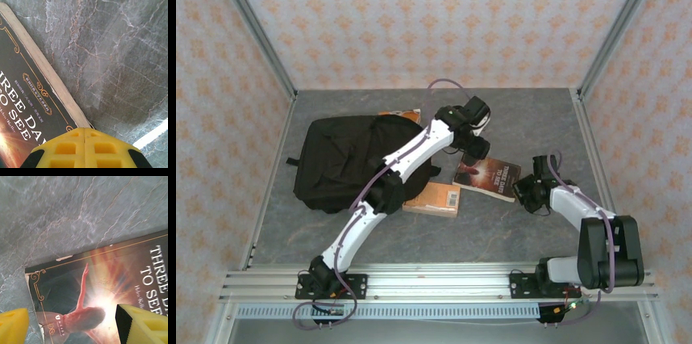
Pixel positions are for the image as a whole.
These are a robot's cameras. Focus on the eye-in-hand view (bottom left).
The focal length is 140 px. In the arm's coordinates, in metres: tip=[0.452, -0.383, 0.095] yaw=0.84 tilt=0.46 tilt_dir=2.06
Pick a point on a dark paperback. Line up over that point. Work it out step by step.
Dark paperback: pixel (110, 291)
Where the gripper would land: (63, 290)
Offset right in the picture ≈ 0.055 m
Offset up in the picture ≈ -0.004 m
Picture right, in the arm's axes = (cos(yaw), sin(yaw)) = (cos(0.84), sin(0.84)) = (0.667, 0.745)
Picture up, in the arm's axes = (-sin(yaw), cos(yaw)) = (-0.745, 0.667)
Move = offset right × picture right + offset up × picture up = 0.055 × (0.667, 0.745) + (-0.004) × (-0.745, 0.667) = (0.040, 0.038) m
Target = tip + move = (0.452, -0.383) + (0.040, 0.038) = (0.492, -0.345) m
Length of the move = √(0.040² + 0.038²) = 0.055 m
Lined up already (within 0.02 m)? 0.055 ≥ 0.02, so no
